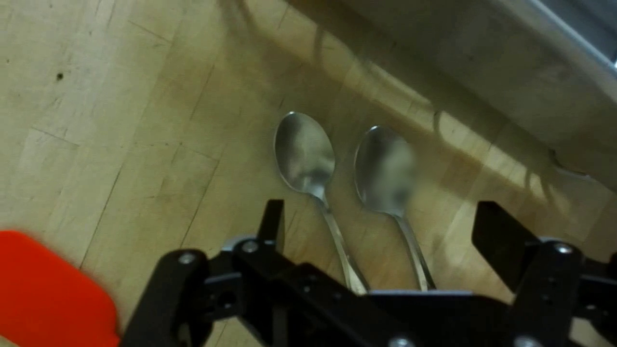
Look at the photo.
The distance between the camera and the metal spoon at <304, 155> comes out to 8.2 inches.
